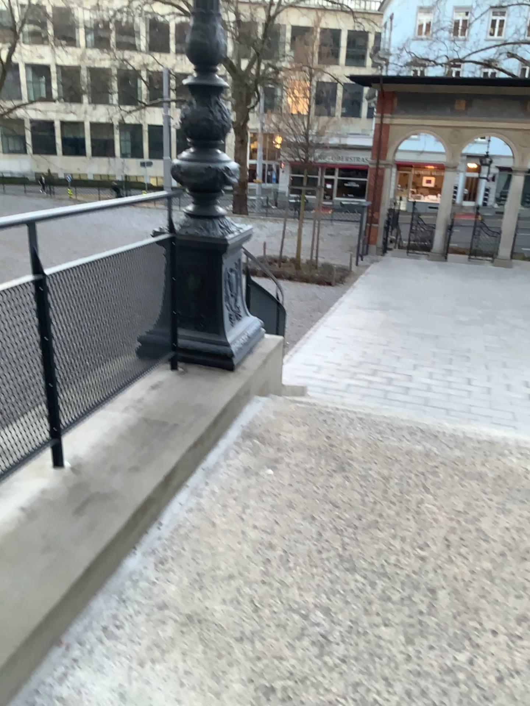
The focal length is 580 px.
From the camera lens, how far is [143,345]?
3.09 meters

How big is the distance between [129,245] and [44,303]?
79 cm

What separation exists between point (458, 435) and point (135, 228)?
198cm

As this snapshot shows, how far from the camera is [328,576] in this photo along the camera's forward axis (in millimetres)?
2092

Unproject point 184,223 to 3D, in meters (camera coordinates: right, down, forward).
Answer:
(-0.45, -0.69, 3.30)

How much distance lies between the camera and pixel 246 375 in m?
3.39

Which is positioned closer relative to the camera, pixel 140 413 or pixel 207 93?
pixel 140 413

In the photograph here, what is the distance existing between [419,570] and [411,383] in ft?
6.48

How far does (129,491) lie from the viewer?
89.0 inches

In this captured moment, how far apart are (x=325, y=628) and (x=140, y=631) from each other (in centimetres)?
58

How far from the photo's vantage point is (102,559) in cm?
202

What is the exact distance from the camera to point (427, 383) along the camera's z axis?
13.1ft

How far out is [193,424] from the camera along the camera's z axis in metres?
2.78

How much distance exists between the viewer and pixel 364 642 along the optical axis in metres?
1.81

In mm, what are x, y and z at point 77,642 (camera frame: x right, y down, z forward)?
(-568, 906, 1775)

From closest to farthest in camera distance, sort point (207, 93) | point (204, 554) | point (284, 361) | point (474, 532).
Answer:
point (204, 554)
point (474, 532)
point (207, 93)
point (284, 361)

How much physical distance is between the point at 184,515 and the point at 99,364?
777 millimetres

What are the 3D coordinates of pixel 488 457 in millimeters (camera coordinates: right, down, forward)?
(1127, 565, 2926)

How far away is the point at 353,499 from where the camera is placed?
8.33 ft

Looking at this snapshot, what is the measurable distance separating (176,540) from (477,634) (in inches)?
43.2

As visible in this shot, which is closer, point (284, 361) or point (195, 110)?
point (195, 110)

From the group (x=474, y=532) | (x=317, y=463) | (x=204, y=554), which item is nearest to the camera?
(x=204, y=554)
